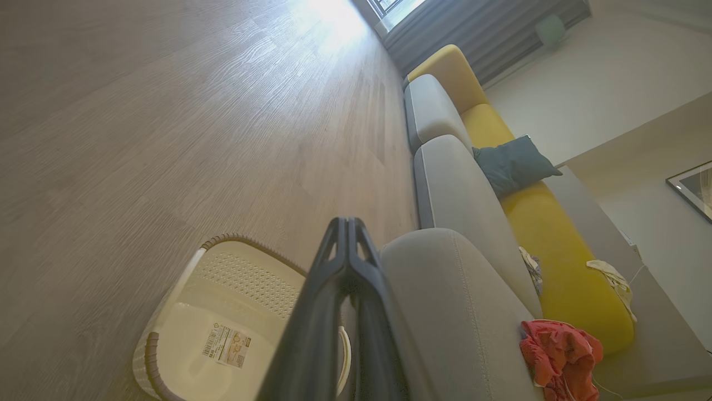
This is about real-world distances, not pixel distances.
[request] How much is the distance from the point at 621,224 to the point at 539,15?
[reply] Roughly 7.9 ft in a straight line.
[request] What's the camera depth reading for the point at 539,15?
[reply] The point at 539,15 sits about 9.3 ft away.
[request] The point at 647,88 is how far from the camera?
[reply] The point at 647,88 sits about 6.2 ft away.
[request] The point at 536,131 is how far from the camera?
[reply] Maybe 7.7 ft.
